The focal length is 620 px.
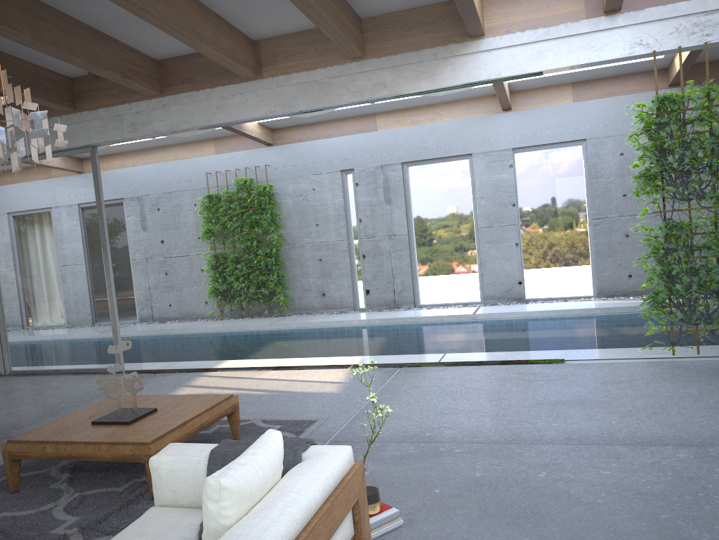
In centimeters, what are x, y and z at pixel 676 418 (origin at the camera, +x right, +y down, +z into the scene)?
(212, 99, 416)

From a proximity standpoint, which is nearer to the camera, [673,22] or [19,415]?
[673,22]

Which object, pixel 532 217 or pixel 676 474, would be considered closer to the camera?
pixel 676 474

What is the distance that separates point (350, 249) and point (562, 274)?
3.59 m

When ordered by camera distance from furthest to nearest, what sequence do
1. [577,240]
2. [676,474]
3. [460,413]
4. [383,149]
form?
[383,149] > [577,240] > [460,413] > [676,474]

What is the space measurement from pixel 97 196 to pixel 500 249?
6094 mm

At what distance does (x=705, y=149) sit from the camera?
5.35 metres

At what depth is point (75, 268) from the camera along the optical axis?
25.1 ft

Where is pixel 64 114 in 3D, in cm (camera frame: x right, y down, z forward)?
(-345, -181, 730)

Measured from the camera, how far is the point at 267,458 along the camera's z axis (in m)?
2.39

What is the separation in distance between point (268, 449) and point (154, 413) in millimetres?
2078

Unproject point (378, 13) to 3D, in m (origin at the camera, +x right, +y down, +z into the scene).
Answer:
(0.19, -2.49, 6.04)

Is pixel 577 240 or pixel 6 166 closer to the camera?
pixel 6 166

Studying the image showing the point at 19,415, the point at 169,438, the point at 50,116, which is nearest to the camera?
the point at 169,438

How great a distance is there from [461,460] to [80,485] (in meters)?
2.41

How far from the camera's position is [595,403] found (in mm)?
4643

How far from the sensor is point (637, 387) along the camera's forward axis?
4947 mm

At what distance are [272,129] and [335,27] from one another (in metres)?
6.05

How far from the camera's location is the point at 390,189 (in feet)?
34.8

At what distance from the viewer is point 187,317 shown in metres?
12.0

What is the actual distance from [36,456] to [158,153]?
357 inches

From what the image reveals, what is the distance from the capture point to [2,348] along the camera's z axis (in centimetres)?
815

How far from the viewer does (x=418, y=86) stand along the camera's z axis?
238 inches
